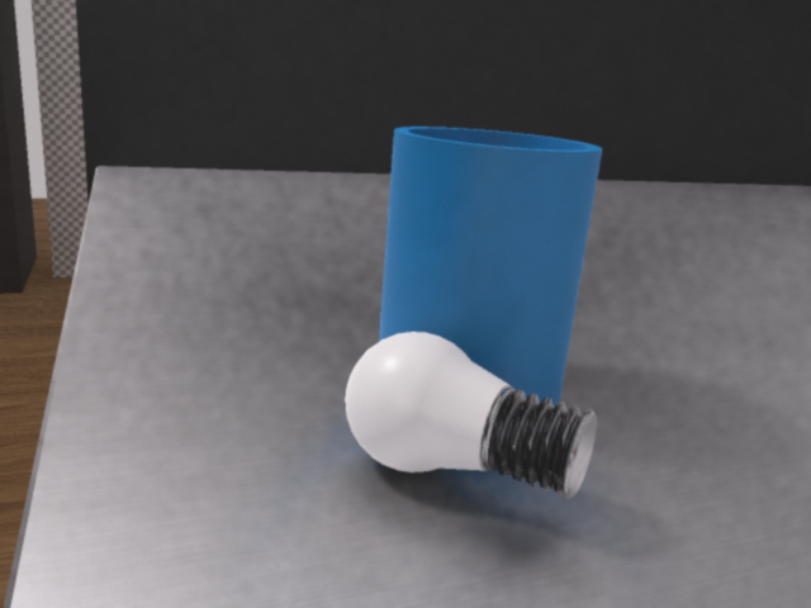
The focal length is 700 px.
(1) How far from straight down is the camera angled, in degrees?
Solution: 72
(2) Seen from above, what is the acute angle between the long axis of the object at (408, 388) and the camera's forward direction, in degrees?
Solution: 62
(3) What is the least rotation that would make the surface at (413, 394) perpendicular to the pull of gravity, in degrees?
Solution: 59
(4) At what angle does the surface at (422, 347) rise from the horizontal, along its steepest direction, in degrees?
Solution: 16
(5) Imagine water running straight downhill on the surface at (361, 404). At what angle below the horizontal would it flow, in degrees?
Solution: 79
